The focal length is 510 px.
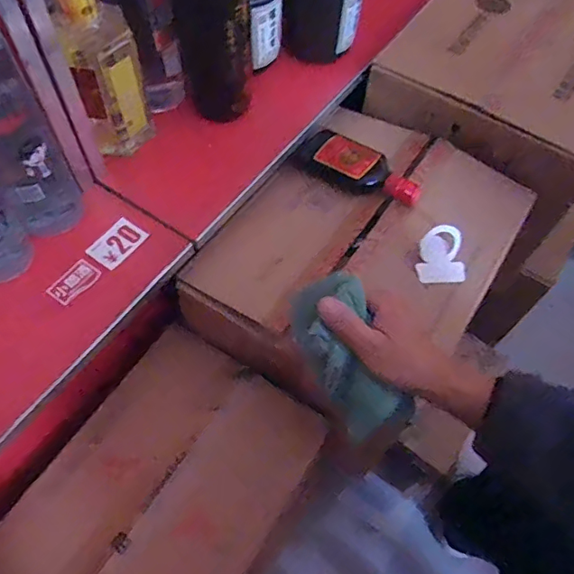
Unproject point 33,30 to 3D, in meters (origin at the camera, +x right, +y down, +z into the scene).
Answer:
(-0.214, -0.217, 0.433)

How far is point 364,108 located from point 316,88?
75 millimetres

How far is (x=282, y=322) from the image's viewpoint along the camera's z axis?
20.77 inches

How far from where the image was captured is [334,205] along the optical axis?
651mm

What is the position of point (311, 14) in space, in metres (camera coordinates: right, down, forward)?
(0.033, -0.360, 0.678)

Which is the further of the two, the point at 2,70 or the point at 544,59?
the point at 544,59

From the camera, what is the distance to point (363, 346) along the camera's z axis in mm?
401

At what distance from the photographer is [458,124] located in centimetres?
68.8

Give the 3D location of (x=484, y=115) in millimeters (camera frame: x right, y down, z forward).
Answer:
(256, -223, 665)

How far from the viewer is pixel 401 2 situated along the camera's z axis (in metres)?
1.001

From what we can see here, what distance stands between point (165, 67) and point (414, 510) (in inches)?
35.30

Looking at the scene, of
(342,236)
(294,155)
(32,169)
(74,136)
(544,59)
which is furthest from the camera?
(544,59)

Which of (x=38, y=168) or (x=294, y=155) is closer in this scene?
(x=38, y=168)

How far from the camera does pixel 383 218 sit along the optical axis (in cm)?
62.4

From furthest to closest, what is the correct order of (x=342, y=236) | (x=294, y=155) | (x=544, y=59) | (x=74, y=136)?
1. (x=544, y=59)
2. (x=294, y=155)
3. (x=342, y=236)
4. (x=74, y=136)

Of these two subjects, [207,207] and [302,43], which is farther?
[207,207]

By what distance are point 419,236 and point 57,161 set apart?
0.415 meters

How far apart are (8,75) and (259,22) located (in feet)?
1.056

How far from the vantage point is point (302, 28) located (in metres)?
0.696

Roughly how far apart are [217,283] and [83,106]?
246 mm

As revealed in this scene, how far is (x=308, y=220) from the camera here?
659 millimetres

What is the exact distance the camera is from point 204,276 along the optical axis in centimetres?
64.8

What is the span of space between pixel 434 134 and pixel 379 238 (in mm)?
199
